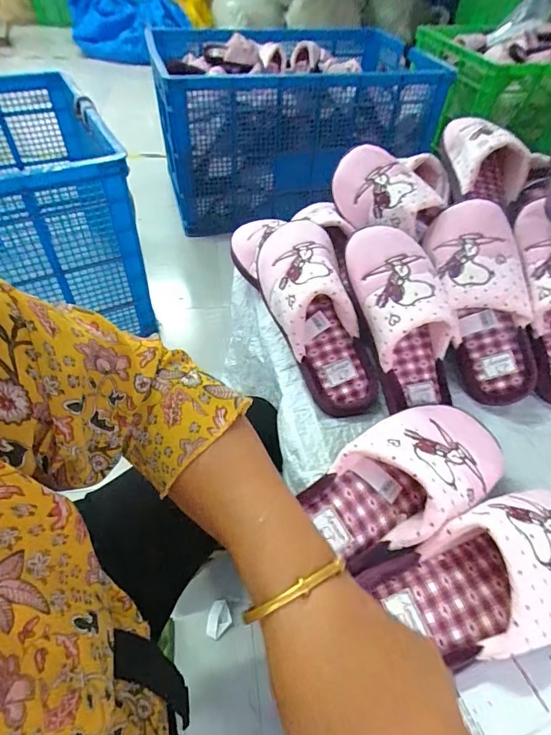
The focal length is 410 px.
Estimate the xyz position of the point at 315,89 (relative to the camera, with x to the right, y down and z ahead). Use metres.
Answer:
(0.132, -0.929, 1.381)

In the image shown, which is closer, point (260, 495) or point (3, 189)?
point (260, 495)

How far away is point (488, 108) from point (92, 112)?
62.35 inches

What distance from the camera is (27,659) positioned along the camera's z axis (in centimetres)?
18.7

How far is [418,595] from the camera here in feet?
1.05

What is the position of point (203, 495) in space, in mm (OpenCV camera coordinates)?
(-43, 76, 246)

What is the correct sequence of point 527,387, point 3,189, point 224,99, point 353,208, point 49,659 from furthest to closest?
point 224,99 → point 3,189 → point 353,208 → point 527,387 → point 49,659

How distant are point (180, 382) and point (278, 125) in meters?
1.45

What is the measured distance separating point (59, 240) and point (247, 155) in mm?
834

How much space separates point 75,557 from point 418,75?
172.4cm

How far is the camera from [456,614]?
0.32 meters

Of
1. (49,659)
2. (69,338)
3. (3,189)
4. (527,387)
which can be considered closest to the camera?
(49,659)

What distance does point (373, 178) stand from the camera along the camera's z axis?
52.8 cm

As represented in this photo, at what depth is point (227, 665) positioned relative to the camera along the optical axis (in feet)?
2.42

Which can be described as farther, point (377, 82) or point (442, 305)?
point (377, 82)

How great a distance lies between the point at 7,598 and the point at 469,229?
523 mm

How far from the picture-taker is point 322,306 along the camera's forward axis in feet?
1.61

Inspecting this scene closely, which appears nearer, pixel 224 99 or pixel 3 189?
pixel 3 189

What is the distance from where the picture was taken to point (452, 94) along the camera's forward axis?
175.6 cm

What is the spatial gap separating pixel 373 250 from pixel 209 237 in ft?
4.11

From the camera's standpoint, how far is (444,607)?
1.045 feet

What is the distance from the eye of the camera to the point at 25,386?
0.681 ft

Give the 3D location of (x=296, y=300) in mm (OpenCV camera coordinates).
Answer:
(23, -71, 440)
